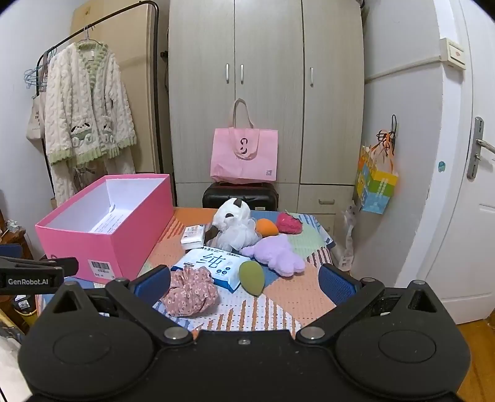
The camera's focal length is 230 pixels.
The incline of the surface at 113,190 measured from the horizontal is 90 degrees.
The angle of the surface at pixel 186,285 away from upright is 74 degrees.
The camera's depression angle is 23 degrees.
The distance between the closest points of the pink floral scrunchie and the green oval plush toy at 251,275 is 47 mm.
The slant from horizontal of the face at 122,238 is 89 degrees.
